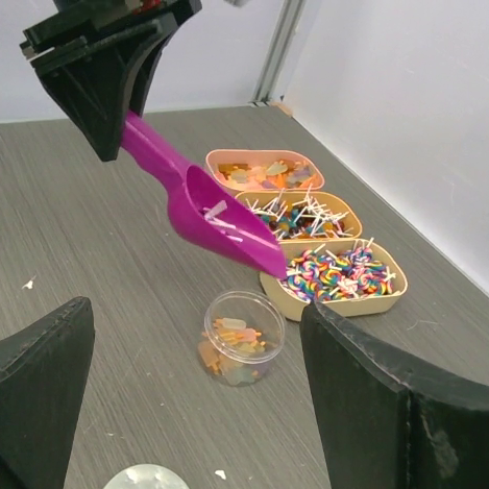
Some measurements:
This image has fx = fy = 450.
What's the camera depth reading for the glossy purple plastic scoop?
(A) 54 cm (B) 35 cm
B
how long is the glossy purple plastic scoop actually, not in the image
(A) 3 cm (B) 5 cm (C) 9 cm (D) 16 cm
D
